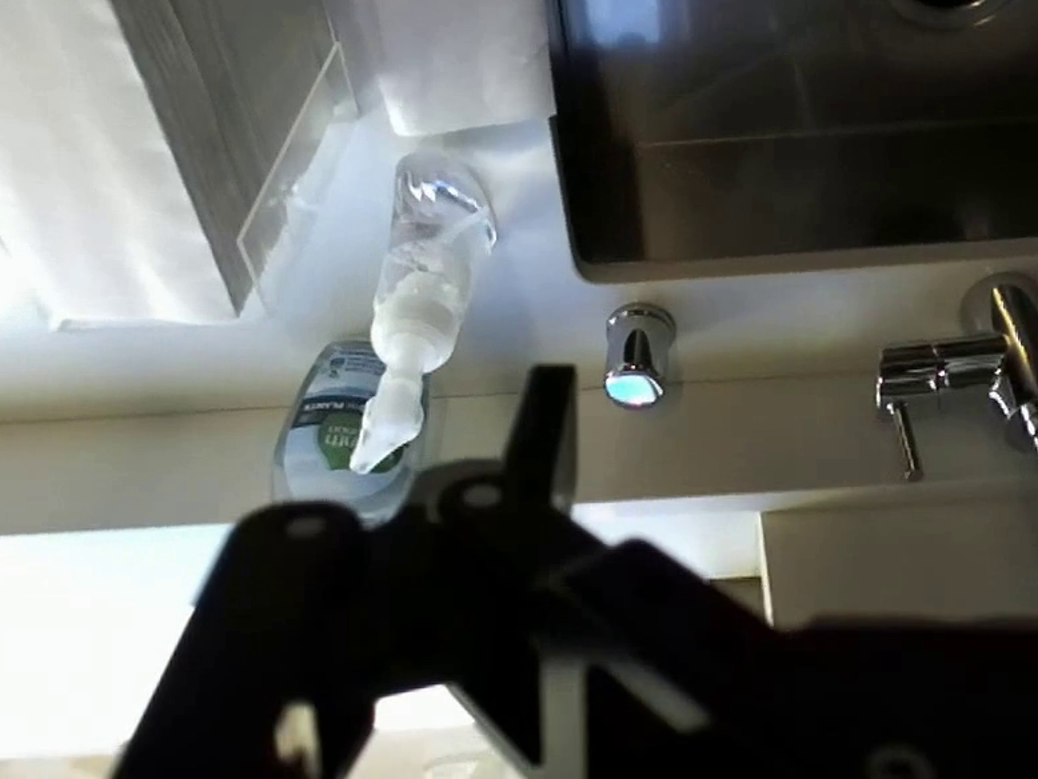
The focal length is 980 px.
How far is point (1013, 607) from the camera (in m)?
0.591
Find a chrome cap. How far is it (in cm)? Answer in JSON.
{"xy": [639, 339], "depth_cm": 64.3}
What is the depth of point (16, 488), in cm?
68.1
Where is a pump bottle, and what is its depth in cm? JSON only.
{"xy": [434, 246], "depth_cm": 53.0}
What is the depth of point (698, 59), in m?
0.735
